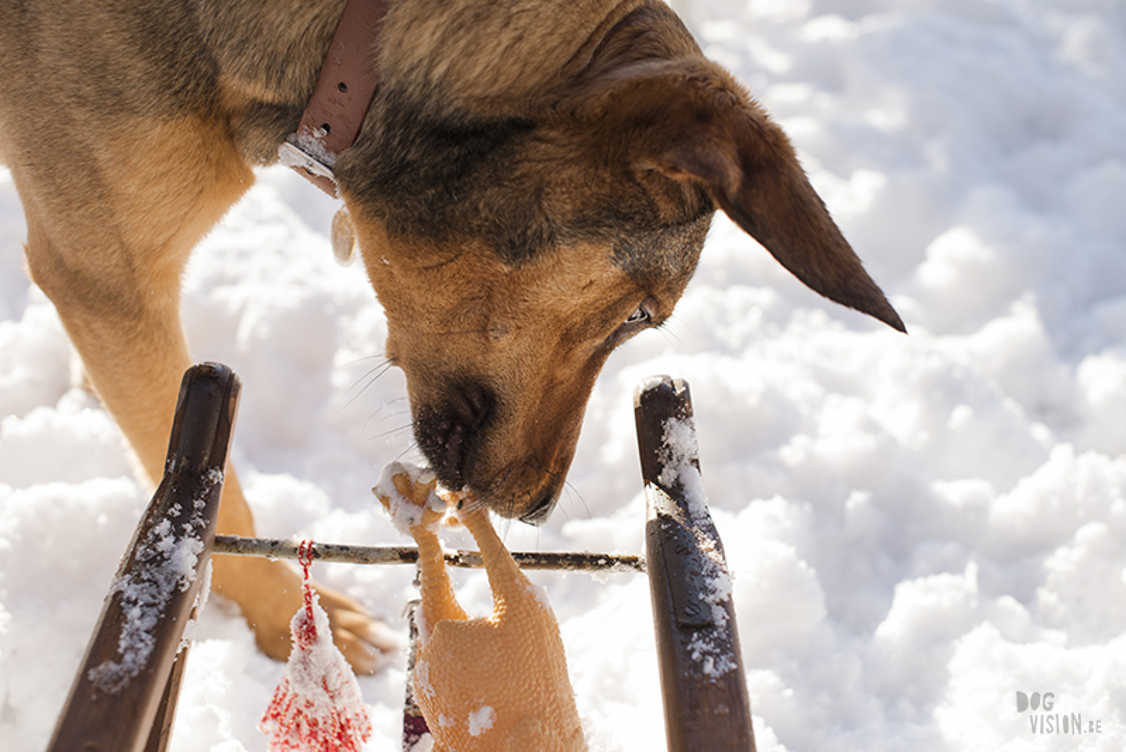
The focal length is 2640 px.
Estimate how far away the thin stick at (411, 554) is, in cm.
109.5
